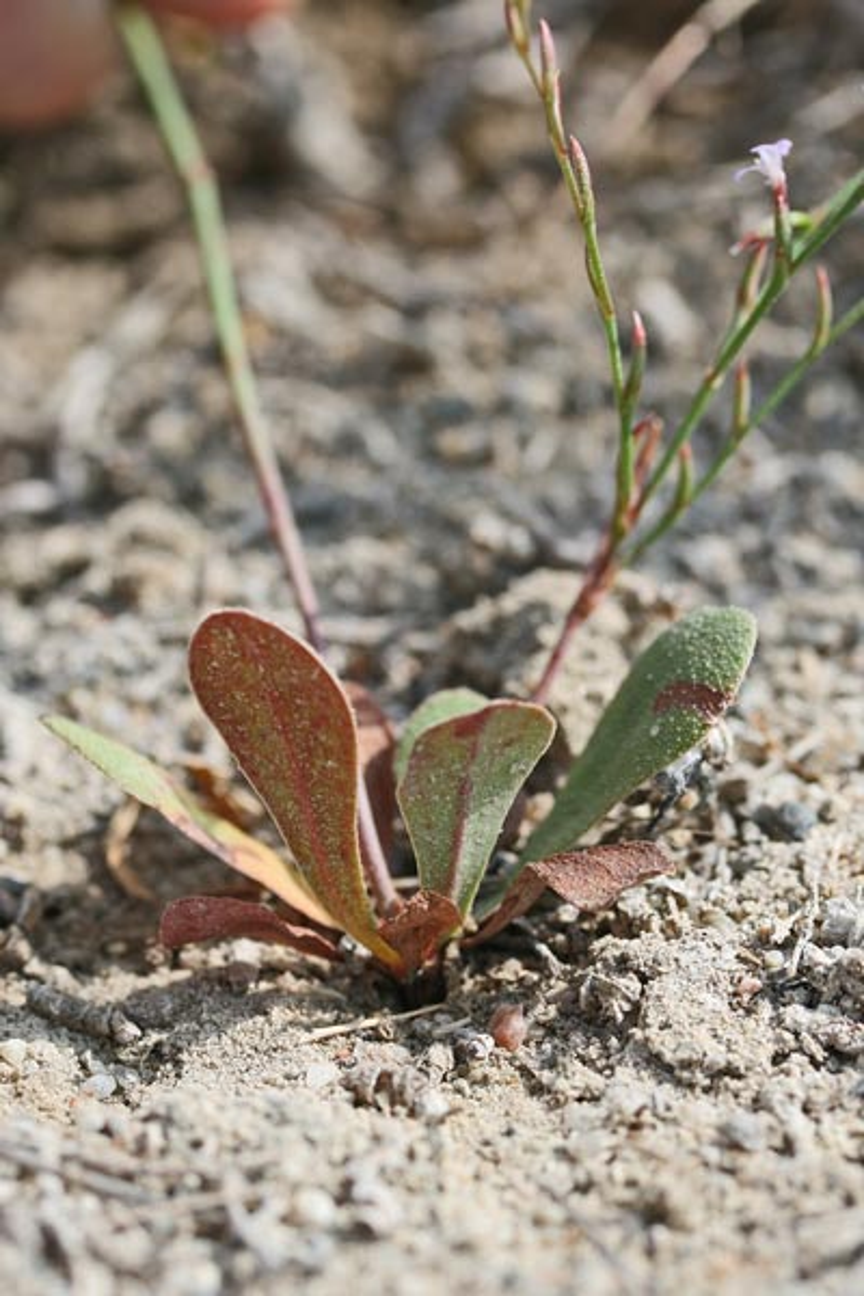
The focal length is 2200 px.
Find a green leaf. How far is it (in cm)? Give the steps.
Position in the image: (290, 752)
Edges: (230, 610), (389, 964)
Size in pixels = √((389 − 230)² + (964 − 610)²) = 388 px
Actual size ≈ 2.6 cm
Distance from the camera = focal length × actual size ÷ size in pixels = 2200 × 2.6 ÷ 388 = 14.7 cm
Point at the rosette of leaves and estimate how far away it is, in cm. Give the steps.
Position in the image: (422, 789)
Edges: (124, 789), (733, 698)
Size in pixels = √((733 − 124)² + (789 − 698)²) = 616 px
Actual size ≈ 4.1 cm
Distance from the camera = focal length × actual size ÷ size in pixels = 2200 × 4.1 ÷ 616 = 14.6 cm
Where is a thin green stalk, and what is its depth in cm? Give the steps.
Position in the image: (588, 225)
Edges: (528, 5), (623, 536)
Size in pixels = √((623 − 528)² + (536 − 5)²) = 539 px
Actual size ≈ 3.6 cm
Distance from the camera = focal length × actual size ÷ size in pixels = 2200 × 3.6 ÷ 539 = 14.7 cm
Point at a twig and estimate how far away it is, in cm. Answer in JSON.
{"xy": [370, 1022], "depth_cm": 14.6}
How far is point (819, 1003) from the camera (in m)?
0.142
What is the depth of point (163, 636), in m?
0.192
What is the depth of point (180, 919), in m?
0.147
